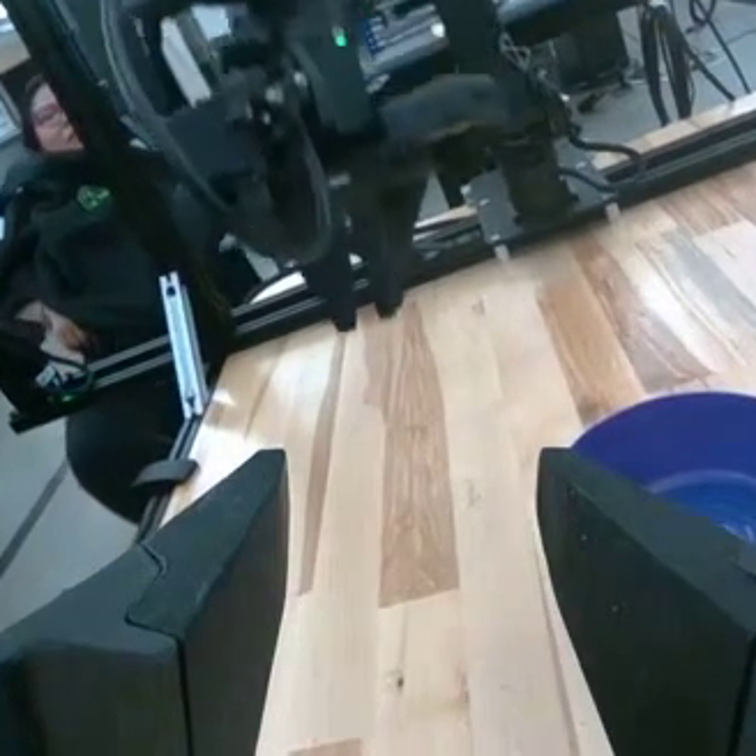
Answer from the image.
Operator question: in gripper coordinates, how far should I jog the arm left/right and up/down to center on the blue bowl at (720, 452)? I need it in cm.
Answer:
Right 17.6 centimetres; down 12.3 centimetres.
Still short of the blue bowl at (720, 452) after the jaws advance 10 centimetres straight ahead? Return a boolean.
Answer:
True
